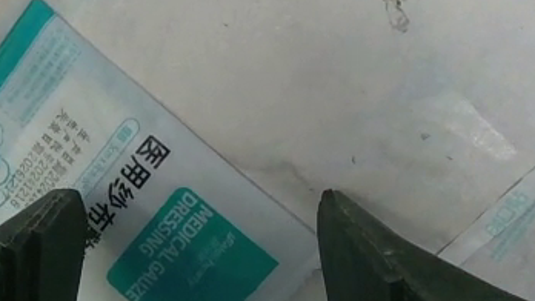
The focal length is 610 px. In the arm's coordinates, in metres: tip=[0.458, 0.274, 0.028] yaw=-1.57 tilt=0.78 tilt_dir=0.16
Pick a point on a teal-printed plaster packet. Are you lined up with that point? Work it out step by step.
Teal-printed plaster packet: at (197, 255)
Where the gripper would land, going straight down: (203, 198)
Gap right in the image ≈ -0.002 m
Gap up in the image ≈ -0.015 m
Image right, in the arm's axes = (cos(yaw), sin(yaw)) = (cos(-1.57), sin(-1.57)) = (0.001, -1.000)
Image up, in the arm's axes = (-sin(yaw), cos(yaw)) = (1.000, 0.001)
Move = gap right · image right + gap up · image up = -0.002 · (0.001, -1.000) + (-0.015) · (1.000, 0.001) = (-0.015, 0.002) m
Goal = tip + move = (0.458, 0.274) + (-0.015, 0.002) = (0.443, 0.276) m
Length of the move = √((-0.015)² + 0.002²) = 0.015 m
Lined up (within 0.02 m)? 0.015 < 0.02, so yes
